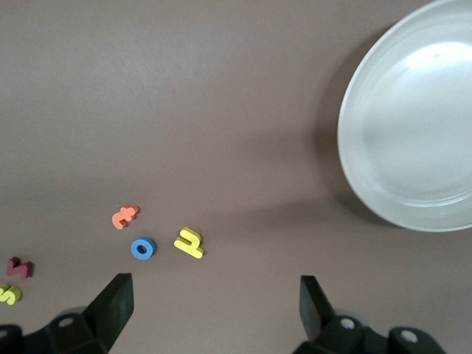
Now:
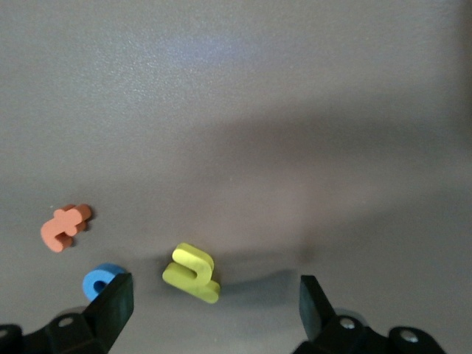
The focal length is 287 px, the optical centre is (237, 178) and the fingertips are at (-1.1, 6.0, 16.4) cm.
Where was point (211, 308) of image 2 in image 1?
[198, 260]
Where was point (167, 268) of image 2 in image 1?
[176, 240]
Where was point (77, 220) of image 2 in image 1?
[132, 213]
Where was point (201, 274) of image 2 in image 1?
[194, 243]
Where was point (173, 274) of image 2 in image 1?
[179, 243]
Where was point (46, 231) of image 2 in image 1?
[114, 218]
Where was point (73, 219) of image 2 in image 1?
[130, 212]
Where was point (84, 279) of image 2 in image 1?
[132, 244]
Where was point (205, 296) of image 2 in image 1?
[195, 254]
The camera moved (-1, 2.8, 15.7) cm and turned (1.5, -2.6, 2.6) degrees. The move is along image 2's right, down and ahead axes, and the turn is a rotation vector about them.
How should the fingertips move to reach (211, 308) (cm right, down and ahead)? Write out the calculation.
Same point in image 1: (198, 260)
Lens distortion: small
With the camera's turn undone = (198, 260) rotated by (-1.5, 2.6, -2.6) degrees = (215, 269)
Shift in y = 269 - 308 = -39 px
Pixels from centre = 269 - 178 = 91 px
Depth = (focal length * move down - pixels from centre * move ahead) / shift = (287 * 2.8 - 91 * 15.7) / (-39) = (803.6 - 1428.7) / (-39) = -625.1 / (-39) = 16.0 cm
Right of the camera = (x - centre x) * depth / focal length = (211 - 237) * 16.0 / 287 = -1.4 cm
Down from the camera = (y - centre y) * depth / focal length = (308 - 178) * 16.0 / 287 = 7.2 cm
Offset = (right, down, depth) - fingertips = (-1.4, 7.2, 16.0) - (-1.1, 6.0, 16.4) = (-0.3, 1.2, -0.4) cm
Between the fingers? maybe
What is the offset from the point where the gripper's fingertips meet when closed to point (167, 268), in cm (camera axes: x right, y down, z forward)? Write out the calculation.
Same point in image 1: (176, 240)
Lens distortion: small
With the camera's turn undone = (176, 240) rotated by (-1.5, 2.6, -2.6) degrees = (192, 250)
Shift in x = 192 - 167 = 25 px
Pixels from centre = 192 - 237 = -45 px
Depth = (focal length * move right - pixels from centre * move ahead) / shift = (287 * (-1) - (-45) * 15.7) / 25 = (-287 - (-706.5)) / 25 = 419.5 / 25 = 16.8 cm
Right of the camera = (x - centre x) * depth / focal length = (167 - 237) * 16.8 / 287 = -4.1 cm
Down from the camera = (y - centre y) * depth / focal length = (268 - 178) * 16.8 / 287 = 5.3 cm
Offset = (right, down, depth) - fingertips = (-4.1, 5.3, 16.8) - (-1.1, 6.0, 16.4) = (-3.0, -0.7, 0.4) cm
Between the fingers? maybe
